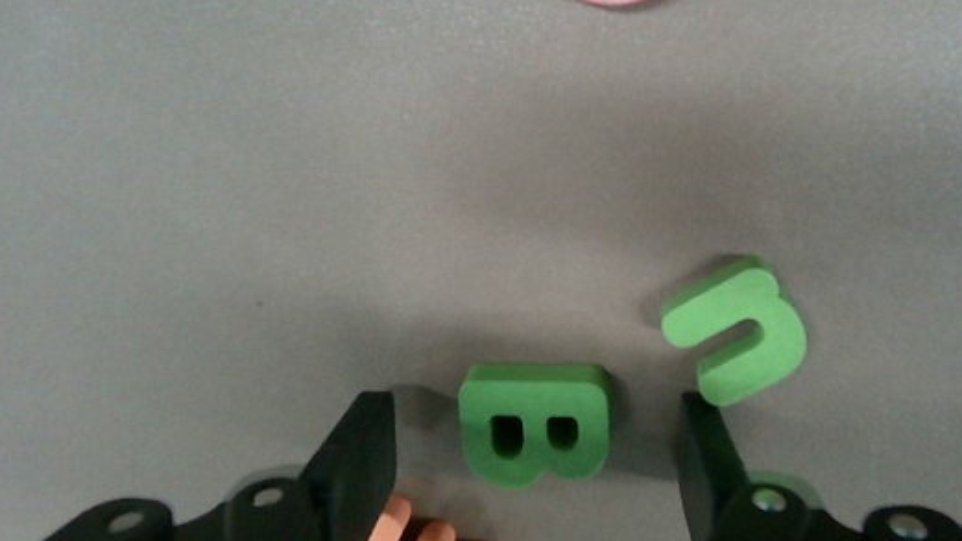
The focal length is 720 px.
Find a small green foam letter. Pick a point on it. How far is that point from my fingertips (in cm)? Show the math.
Where the fingertips would meet: pixel (533, 451), depth ≈ 16.4 cm
Small green foam letter: pixel (743, 292), depth ≈ 13.7 cm
Ahead = object depth − fingertip depth = 13.7 − 16.4 = -2.7 cm
Right of the fingertips ≈ 4.2 cm
Down from the fingertips ≈ -4.1 cm
Distance = √(ahead² + right² + down²) = √((-2.7)² + 4.2² + (-4.1)²) = 6.5 cm
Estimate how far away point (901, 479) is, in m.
0.15
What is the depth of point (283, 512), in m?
0.11
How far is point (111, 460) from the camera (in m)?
0.17
